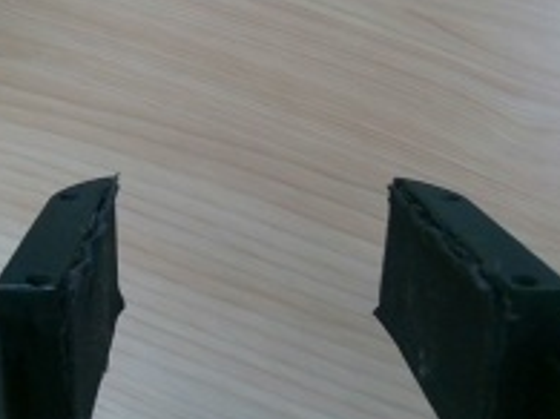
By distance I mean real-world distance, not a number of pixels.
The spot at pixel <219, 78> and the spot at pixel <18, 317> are 0.16 meters apart.
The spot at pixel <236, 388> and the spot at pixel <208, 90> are 0.11 meters apart.
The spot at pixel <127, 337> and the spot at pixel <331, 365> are 0.05 meters apart.
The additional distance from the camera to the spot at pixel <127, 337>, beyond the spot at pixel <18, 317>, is 0.09 meters.
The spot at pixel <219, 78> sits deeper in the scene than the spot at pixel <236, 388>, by 0.06 meters.
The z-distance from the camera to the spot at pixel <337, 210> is 0.19 meters.
